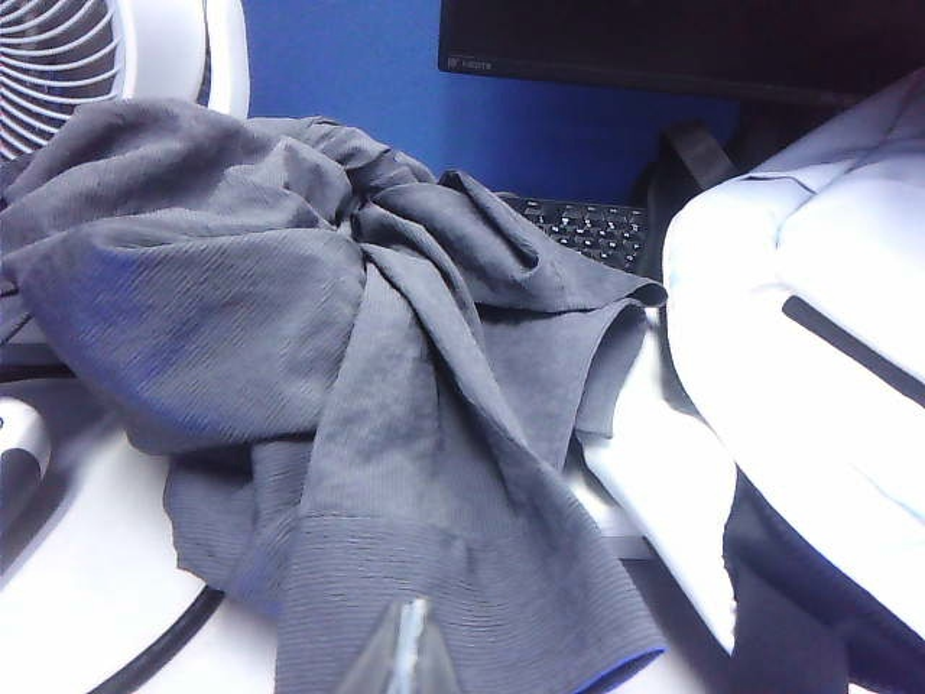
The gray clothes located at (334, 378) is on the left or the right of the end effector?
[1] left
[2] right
[1] left
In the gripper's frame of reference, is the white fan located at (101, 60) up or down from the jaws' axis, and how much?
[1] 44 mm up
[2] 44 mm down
[1] 44 mm up
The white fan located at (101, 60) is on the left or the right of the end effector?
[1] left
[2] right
[1] left
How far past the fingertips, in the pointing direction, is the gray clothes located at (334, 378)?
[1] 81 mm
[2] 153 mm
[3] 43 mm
[2] 153 mm
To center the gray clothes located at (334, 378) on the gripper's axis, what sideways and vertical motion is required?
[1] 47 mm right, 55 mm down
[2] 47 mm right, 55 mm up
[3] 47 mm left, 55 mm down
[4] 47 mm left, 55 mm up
[3] 47 mm left, 55 mm down
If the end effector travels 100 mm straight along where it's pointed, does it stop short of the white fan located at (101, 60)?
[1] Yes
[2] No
[1] Yes
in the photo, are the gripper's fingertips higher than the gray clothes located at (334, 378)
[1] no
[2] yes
[1] no
